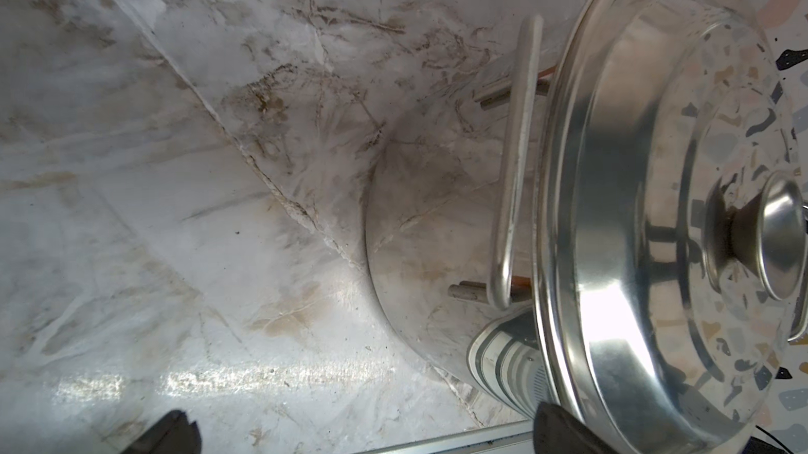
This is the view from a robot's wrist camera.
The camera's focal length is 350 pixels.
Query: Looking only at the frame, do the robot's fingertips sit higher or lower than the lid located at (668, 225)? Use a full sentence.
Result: In the frame, the robot's fingertips appear lower than the lid located at (668, 225).
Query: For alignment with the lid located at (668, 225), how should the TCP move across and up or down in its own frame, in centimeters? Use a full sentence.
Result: To line the gripper up with the lid located at (668, 225) in its own frame, it should move 12 centimeters to the right and 3 centimeters up.
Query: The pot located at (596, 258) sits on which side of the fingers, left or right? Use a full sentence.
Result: Relative to my fingers, the pot located at (596, 258) is on my right.
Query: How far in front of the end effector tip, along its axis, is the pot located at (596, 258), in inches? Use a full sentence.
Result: Along the gripper's pointing direction, the pot located at (596, 258) lies ahead of the fingertips by 2 inches.
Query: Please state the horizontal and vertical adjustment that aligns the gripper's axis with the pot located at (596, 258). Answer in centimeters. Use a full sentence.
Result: In the gripper's own frame, pointing the fingers straight at the pot located at (596, 258) calls for a shift of 9 centimeters to the right and 2 centimeters up.
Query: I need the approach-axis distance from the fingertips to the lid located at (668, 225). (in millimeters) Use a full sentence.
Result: The forward offset of the lid located at (668, 225) from the gripper's fingertips along the approach axis is 60 millimeters.
